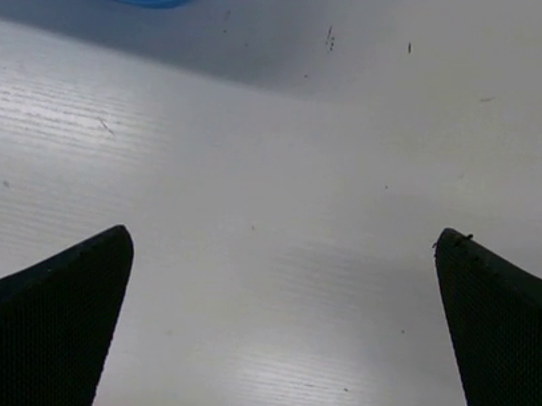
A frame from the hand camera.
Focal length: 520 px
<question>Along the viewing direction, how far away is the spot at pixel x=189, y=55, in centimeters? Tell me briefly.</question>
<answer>The spot at pixel x=189, y=55 lies at roughly 34.1 cm from the camera.</answer>
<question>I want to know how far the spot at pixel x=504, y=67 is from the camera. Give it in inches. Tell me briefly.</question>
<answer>The distance between the lens and the spot at pixel x=504, y=67 is 14.0 in.</answer>
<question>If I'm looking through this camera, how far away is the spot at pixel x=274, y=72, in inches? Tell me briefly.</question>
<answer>The z-distance from the camera to the spot at pixel x=274, y=72 is 13.6 in.</answer>
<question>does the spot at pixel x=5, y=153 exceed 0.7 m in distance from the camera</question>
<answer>no</answer>
